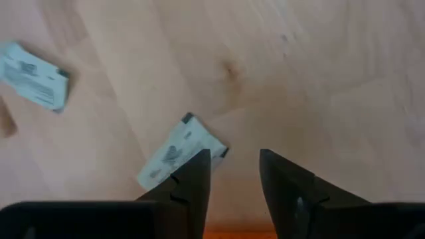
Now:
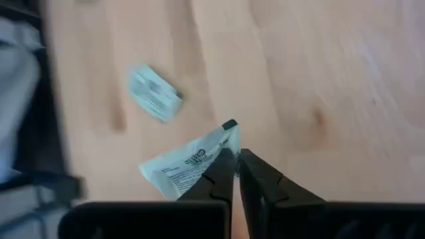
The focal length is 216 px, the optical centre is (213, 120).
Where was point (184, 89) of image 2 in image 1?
[69, 65]
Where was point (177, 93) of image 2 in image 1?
[61, 72]
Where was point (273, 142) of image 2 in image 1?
[185, 109]
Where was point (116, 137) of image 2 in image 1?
[7, 142]
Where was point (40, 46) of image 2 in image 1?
out of view
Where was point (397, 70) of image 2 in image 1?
out of view
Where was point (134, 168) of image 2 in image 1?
[40, 174]
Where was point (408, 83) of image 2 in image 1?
[317, 7]
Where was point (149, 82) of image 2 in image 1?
[21, 64]
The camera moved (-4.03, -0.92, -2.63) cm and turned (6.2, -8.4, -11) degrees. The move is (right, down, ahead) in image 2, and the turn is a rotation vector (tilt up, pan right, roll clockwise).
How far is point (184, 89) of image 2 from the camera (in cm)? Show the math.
Same point in image 1: (69, 65)
Lens distortion: small
Corrected for the turn = (69, 65) rotated by (-6.2, 8.4, 11) degrees = (123, 72)
Shift in x = 123 - 184 = -61 px
Pixels from centre = 123 - 213 = -90 px
Depth = (focal length · move right - pixels from centre · move ahead) / shift = (216 · (-4.03) - (-90) · (-2.63)) / (-61) = (-870.48 - 236.7) / (-61) = -1107.18 / (-61) = 18.2 cm
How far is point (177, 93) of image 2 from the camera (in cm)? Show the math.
Same point in image 1: (61, 72)
Lens distortion: small
Corrected for the turn = (61, 72) rotated by (-6.2, 8.4, 11) degrees = (115, 77)
Shift in x = 115 - 177 = -62 px
Pixels from centre = 115 - 213 = -98 px
Depth = (focal length · move right - pixels from centre · move ahead) / shift = (216 · (-4.03) - (-98) · (-2.63)) / (-62) = (-870.48 - 257.74) / (-62) = -1128.22 / (-62) = 18.2 cm
